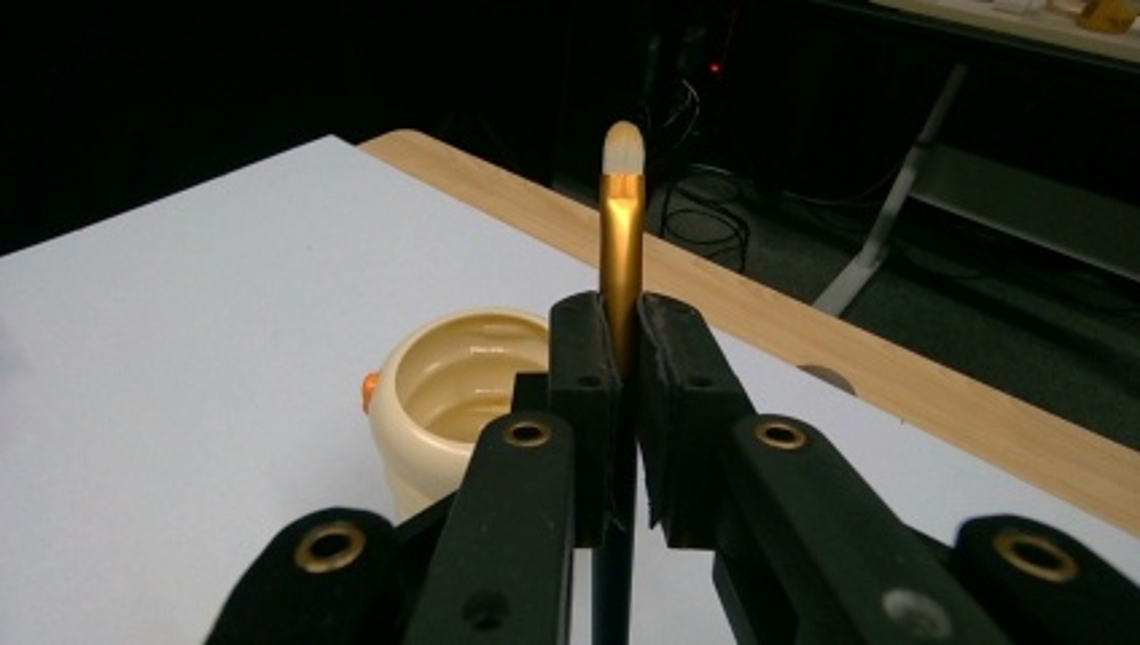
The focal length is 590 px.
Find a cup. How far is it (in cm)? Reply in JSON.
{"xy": [442, 385], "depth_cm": 30.1}
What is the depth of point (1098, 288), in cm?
169.7
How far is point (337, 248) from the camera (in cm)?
48.1
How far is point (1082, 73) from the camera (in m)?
0.762
